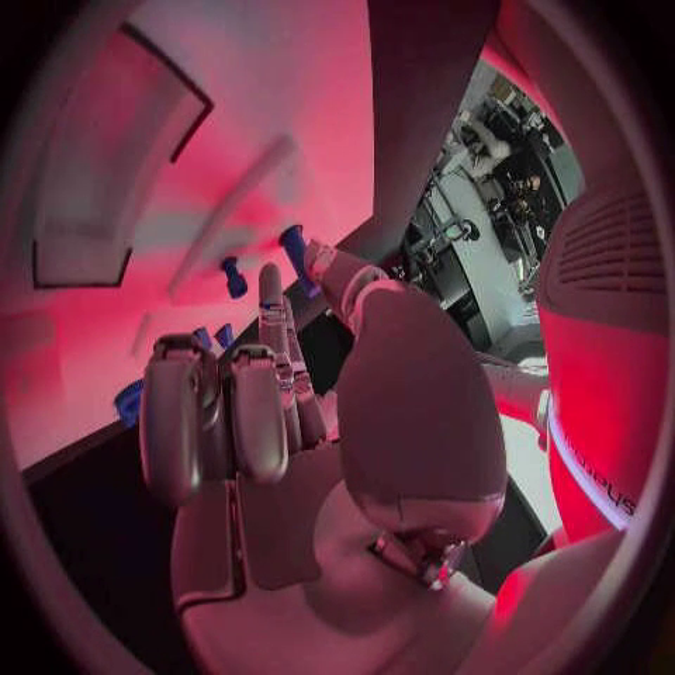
how far between the point at [336, 165] and the small blue peg at pixel [293, 256]
(A) 2.4in
(B) 1.4in
A
Figure out whether the small blue peg at pixel [293, 256] or the point at [211, 324] is nearer the camera.
(A) the point at [211, 324]
(B) the small blue peg at pixel [293, 256]
B
How far away from the viewer does the point at [356, 145] sit?
(A) 4.0in
(B) 2.1in
A
How far from the point at [175, 280] is the point at [177, 259]?
0.6in.
Could you estimate how far the point at [355, 139] is from the camera?
(A) 3.8in
(B) 6.4in
A
Could you estimate how far the point at [336, 165] is from the camera?
(A) 2.0in
(B) 20.5in
(C) 4.3in
(D) 9.4in
C
